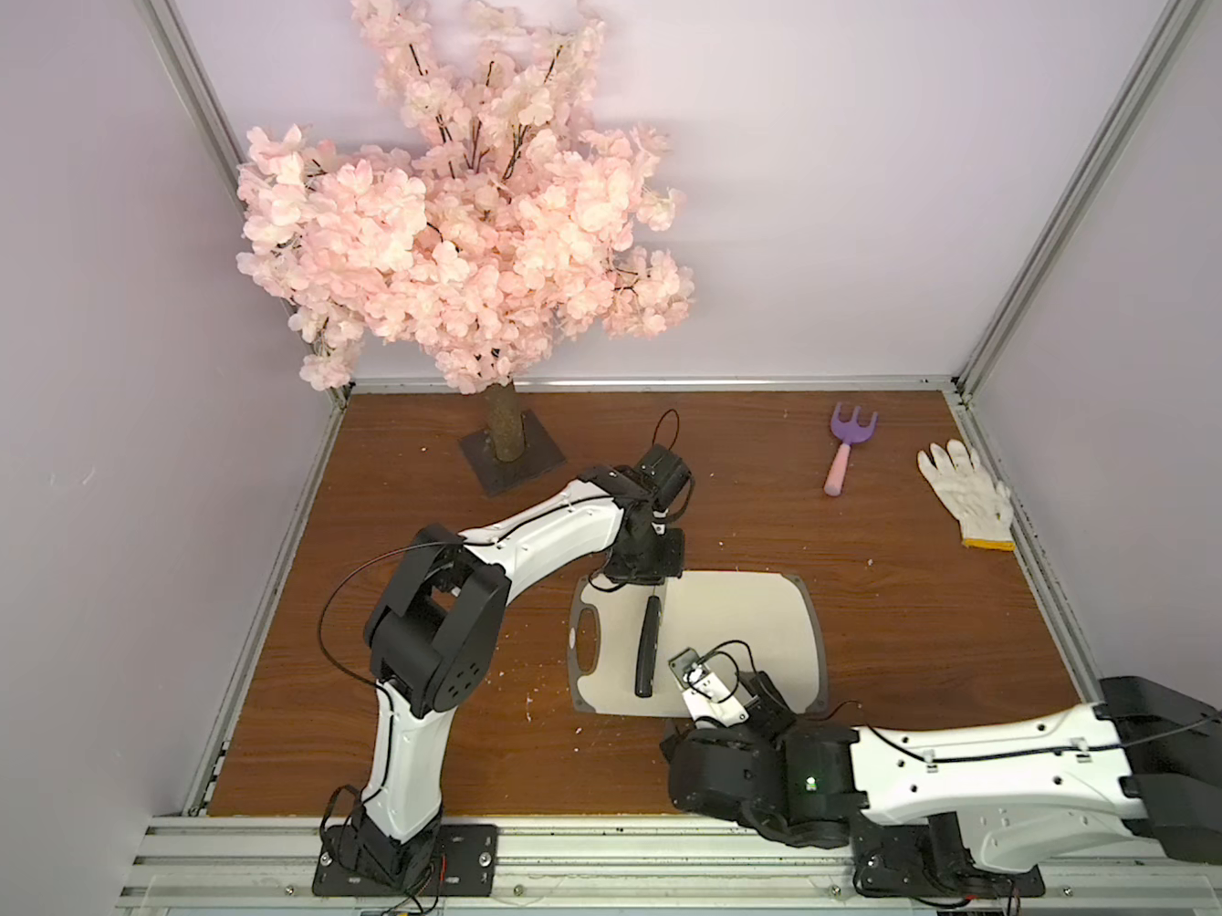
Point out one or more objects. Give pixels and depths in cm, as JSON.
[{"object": "aluminium front rail frame", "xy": [718, 910], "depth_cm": 72.4}, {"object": "pink artificial blossom tree", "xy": [473, 236], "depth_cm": 73.5}, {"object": "white work glove", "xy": [982, 508], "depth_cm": 105.2}, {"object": "dark metal tree base plate", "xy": [540, 455], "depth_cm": 113.9}, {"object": "purple pink garden fork", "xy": [850, 432], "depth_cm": 114.7}]
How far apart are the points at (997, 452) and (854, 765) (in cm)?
87.4
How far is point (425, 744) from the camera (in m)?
0.587
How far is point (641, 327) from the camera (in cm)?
79.1
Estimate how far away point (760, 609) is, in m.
0.946
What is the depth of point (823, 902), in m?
0.727
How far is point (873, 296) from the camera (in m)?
1.110
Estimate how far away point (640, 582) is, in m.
0.851
